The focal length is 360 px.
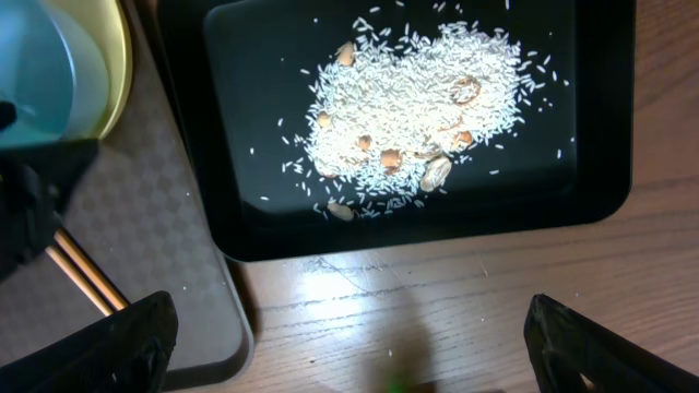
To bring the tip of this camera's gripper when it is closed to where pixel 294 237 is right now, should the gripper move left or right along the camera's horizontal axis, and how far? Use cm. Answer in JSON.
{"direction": "left", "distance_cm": 4.0}

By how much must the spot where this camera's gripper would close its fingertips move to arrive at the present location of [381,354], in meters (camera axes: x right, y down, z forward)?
(0.031, 0.102, 0.209)

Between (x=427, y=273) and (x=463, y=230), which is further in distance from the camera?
(x=427, y=273)

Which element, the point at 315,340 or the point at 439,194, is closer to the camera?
the point at 439,194

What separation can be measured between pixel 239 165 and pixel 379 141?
0.352 ft

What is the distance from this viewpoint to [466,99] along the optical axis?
237mm

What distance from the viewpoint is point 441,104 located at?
0.240 meters

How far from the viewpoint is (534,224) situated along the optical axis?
0.229 m

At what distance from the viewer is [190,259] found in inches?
11.57

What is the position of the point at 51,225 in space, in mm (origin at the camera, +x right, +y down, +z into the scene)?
(-175, 18, 209)

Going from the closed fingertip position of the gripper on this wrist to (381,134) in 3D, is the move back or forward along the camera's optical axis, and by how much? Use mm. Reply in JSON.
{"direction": "forward", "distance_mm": 155}

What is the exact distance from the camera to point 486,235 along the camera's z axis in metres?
0.225

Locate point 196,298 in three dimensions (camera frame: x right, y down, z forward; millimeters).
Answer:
(-129, 89, 303)

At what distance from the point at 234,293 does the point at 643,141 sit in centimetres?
32.0

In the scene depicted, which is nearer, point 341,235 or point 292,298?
point 341,235

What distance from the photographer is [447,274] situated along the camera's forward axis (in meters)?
0.280

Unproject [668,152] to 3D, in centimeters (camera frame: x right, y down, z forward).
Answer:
(22.4, -3.0, 24.4)

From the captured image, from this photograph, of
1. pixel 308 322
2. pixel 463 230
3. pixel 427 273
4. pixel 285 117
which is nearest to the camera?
pixel 463 230

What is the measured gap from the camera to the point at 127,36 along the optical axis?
0.242 meters

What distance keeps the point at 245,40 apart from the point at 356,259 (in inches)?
7.16

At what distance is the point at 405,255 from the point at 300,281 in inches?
3.48

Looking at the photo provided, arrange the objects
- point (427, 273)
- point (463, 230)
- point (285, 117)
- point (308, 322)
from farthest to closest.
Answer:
1. point (308, 322)
2. point (427, 273)
3. point (285, 117)
4. point (463, 230)

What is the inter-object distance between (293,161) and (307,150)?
0.54 inches

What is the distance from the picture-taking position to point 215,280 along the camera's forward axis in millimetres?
297

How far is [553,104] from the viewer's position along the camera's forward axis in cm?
24.1

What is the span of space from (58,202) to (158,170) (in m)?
0.071

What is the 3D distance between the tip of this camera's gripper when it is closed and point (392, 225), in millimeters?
175
